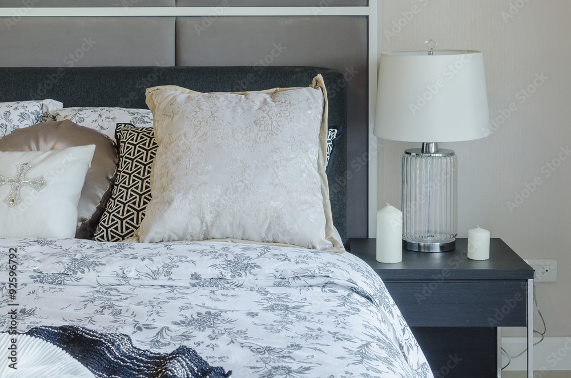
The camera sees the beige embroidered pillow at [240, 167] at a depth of 7.0 ft.
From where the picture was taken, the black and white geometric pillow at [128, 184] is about 7.5 ft away.
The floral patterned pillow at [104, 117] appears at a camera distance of 8.3 ft.
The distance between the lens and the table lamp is 7.8 ft.
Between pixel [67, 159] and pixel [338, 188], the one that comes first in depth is pixel [67, 159].
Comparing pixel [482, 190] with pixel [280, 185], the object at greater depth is pixel [482, 190].
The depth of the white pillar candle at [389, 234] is 7.9 ft.
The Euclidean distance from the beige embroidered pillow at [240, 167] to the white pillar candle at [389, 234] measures 1.8 ft.
